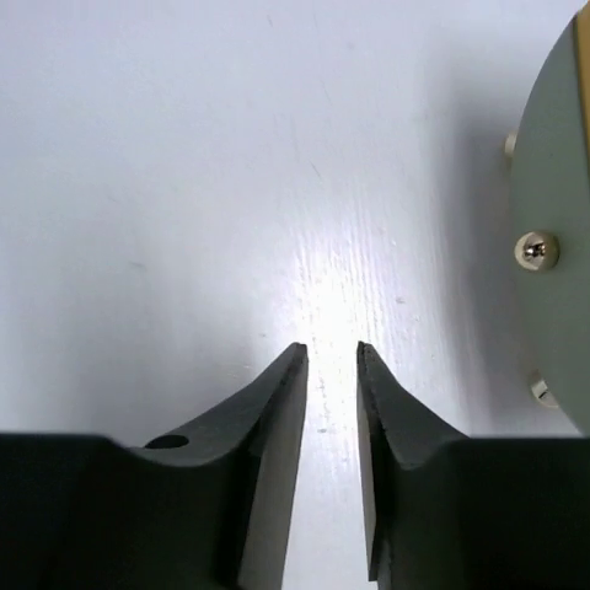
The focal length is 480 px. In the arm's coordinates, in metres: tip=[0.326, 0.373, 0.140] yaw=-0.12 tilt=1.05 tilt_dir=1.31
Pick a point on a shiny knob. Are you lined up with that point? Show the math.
Shiny knob: at (536, 246)
Where the gripper would land if lowered straight down: (285, 363)
Offset right in the image ≈ 0.117 m
Offset up in the image ≈ 0.058 m
Image right, in the arm's axes = (cos(yaw), sin(yaw)) = (cos(-0.12), sin(-0.12)) = (0.993, -0.120)
Image up, in the arm's axes = (-sin(yaw), cos(yaw)) = (0.120, 0.993)
Move = offset right × image right + offset up × image up = 0.117 × (0.993, -0.120) + 0.058 × (0.120, 0.993) = (0.123, 0.044) m
Target = tip + move = (0.326, 0.373) + (0.123, 0.044) = (0.449, 0.417) m
Distance to move = √(0.123² + 0.044²) = 0.131 m
Lined up (within 0.02 m)? 0.131 ≥ 0.02, so no
